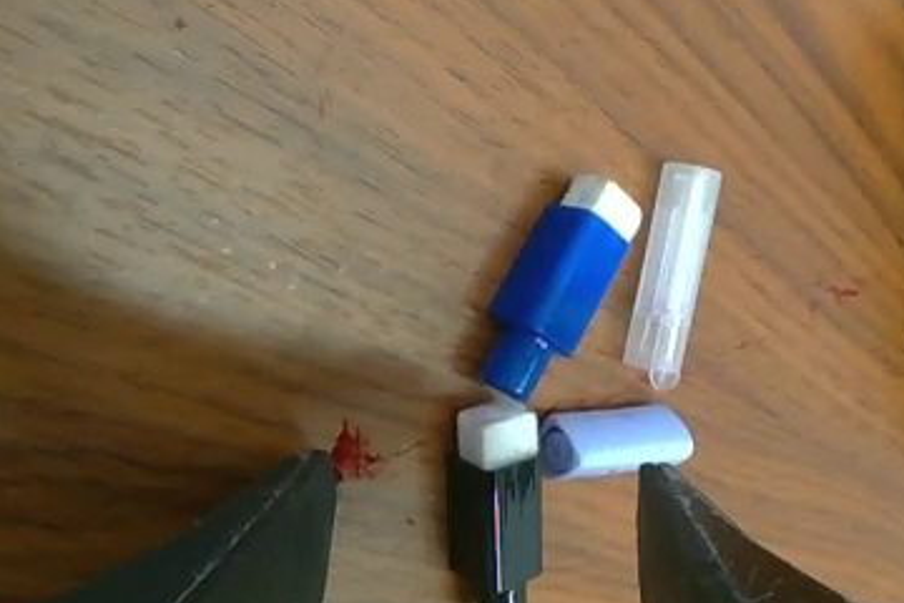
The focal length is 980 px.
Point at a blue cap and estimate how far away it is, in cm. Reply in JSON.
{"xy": [516, 365], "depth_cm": 16.4}
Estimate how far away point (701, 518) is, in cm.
11.4
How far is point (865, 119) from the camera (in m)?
0.229
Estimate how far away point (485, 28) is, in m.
0.158
